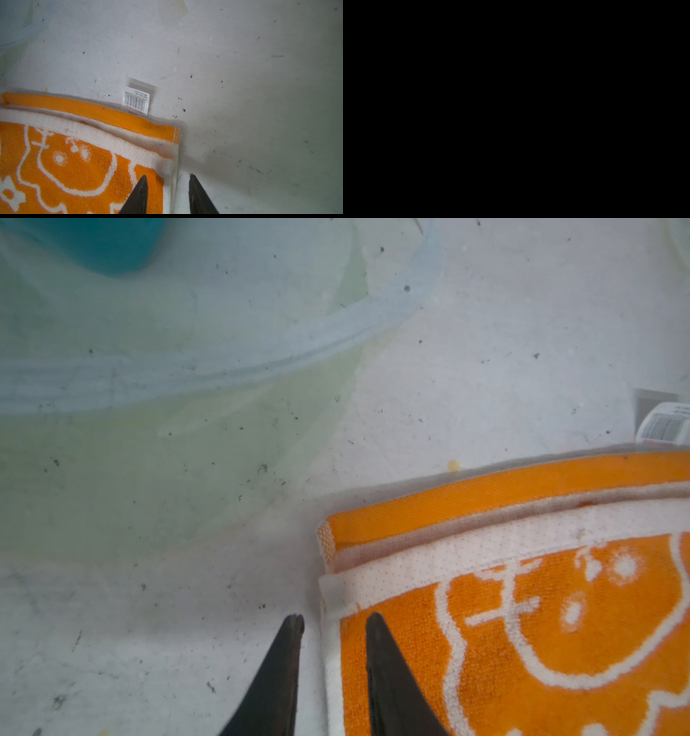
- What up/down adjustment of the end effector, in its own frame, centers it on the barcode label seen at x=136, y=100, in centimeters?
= up by 4.3
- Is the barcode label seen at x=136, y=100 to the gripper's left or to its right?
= left
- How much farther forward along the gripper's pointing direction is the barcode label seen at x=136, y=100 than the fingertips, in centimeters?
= 5.2
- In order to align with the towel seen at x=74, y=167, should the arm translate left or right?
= left
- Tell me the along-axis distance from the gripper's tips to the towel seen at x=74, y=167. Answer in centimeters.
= 3.7
